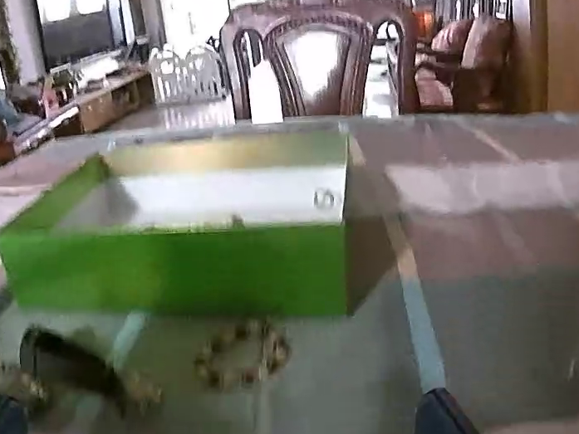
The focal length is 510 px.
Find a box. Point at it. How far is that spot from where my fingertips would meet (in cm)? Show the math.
Where the fingertips would meet: pixel (228, 397), depth ≈ 12.9 cm
Box: pixel (266, 194), depth ≈ 52.0 cm
Ahead = object depth − fingertip depth = 52.0 − 12.9 = 39.1 cm
Right of the fingertips ≈ 4.1 cm
Down from the fingertips ≈ -10.0 cm
Distance = √(ahead² + right² + down²) = √(39.1² + 4.1² + (-10.0)²) = 40.6 cm
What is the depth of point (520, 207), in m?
0.448
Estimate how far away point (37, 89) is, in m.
3.465
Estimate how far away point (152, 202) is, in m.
0.558
